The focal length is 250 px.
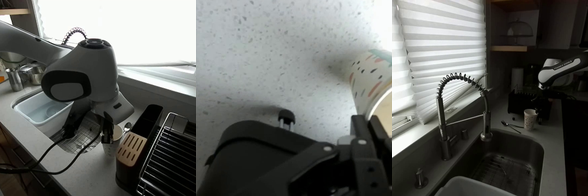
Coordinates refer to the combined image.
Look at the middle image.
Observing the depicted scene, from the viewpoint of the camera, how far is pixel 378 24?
0.256m

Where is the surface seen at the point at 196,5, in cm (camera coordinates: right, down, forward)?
(-9.2, -8.8, 24.9)

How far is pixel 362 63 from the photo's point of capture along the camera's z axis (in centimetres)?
23.0

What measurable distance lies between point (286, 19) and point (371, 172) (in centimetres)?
19.8

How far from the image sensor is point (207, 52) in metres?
0.267

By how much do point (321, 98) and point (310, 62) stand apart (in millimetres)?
46

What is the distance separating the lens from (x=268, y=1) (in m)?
0.247

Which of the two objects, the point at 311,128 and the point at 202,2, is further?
the point at 311,128

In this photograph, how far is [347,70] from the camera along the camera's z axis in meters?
0.276

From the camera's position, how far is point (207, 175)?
0.614 ft

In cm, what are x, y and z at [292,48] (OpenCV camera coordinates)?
(-0.1, -5.3, 26.5)

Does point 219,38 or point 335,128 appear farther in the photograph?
point 335,128

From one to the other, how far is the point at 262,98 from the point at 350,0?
0.143 metres

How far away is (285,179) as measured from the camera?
0.096 m

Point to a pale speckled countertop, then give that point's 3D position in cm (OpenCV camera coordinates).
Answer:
(254, 51), at (-4.1, -4.9, 26.7)

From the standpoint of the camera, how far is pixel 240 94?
287mm

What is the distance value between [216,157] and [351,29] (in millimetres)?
181

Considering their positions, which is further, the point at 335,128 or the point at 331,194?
the point at 335,128
